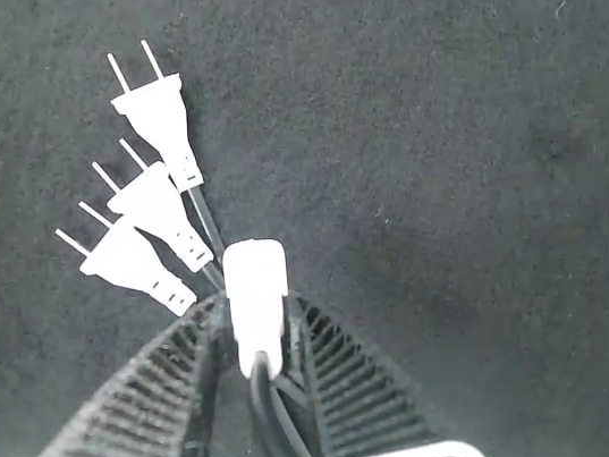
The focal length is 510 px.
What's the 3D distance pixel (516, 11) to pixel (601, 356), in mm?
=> Around 140 mm, point to point.
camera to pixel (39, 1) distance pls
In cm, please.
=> It's roughly 18.3 cm from the lens.
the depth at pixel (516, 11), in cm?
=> The camera is 20.5 cm from pixel (516, 11).
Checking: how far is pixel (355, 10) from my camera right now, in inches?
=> Maybe 7.8 in.
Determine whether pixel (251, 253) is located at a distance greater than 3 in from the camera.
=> Yes
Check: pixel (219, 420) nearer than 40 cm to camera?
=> Yes
